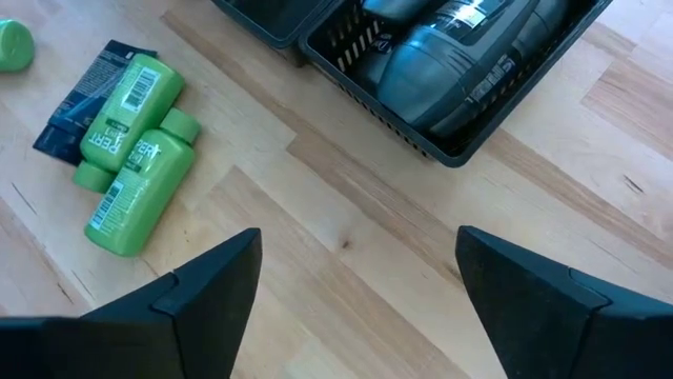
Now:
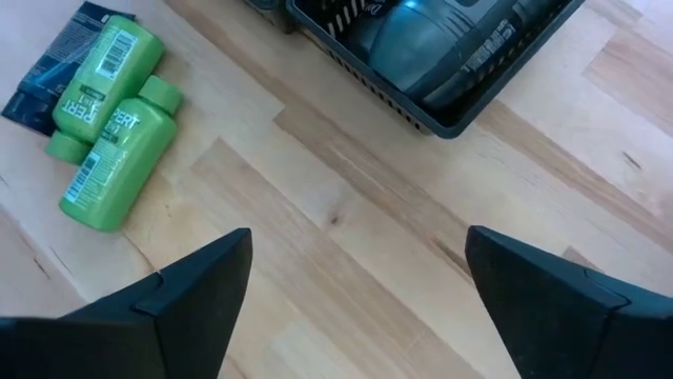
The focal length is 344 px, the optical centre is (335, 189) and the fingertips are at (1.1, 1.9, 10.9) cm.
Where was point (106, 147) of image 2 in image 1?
[129, 176]
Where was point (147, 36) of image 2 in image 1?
[169, 72]
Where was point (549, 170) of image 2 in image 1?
[554, 194]
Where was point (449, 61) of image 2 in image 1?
[453, 95]
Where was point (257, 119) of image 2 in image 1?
[270, 147]
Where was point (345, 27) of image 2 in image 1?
[353, 61]
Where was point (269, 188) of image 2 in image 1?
[283, 214]
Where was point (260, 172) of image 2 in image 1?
[273, 198]
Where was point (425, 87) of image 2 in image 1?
[431, 119]
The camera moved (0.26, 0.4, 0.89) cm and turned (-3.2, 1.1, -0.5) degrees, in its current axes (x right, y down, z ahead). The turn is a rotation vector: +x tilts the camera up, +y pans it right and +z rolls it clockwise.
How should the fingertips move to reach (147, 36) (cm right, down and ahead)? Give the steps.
Same point in image 1: (169, 72)
Lens distortion: small
Without the rotation = (169, 72) rotated by (3.2, -1.1, 0.5) degrees = (158, 47)
Parallax in x = 158 − 147 = 11 px
Pixels from centre = 158 − 335 = -177 px
Depth = (focal length × move right − pixels from centre × move ahead) / parallax = (344 × 0.26 − (-177) × 0.89) / 11 = (89.44 − (-157.53)) / 11 = 246.97 / 11 = 22.5 cm
Right of the camera ≈ -12.5 cm
Down from the camera ≈ -10.2 cm
From the fingertips = (right, down, depth) − fingertips = (-12.5, -10.2, 22.5) − (1.1, 1.9, 10.9) = (-13.6, -12.1, 11.6) cm
Would the fingertips close on that exact spot? no
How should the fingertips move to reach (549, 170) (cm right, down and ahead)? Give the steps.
Same point in image 1: (554, 194)
Lens distortion: small
Without the rotation = (554, 194) rotated by (3.2, -1.1, 0.5) degrees = (545, 177)
Parallax in y = 177 − 170 = 7 px, too small to triangulate
Depth ≈ 20.3 cm
Right of the camera ≈ 12.8 cm
Down from the camera ≈ -1.2 cm
From the fingertips = (right, down, depth) − fingertips = (12.8, -1.2, 20.3) − (1.1, 1.9, 10.9) = (11.7, -3.1, 9.4) cm
Would the fingertips close on that exact spot? no
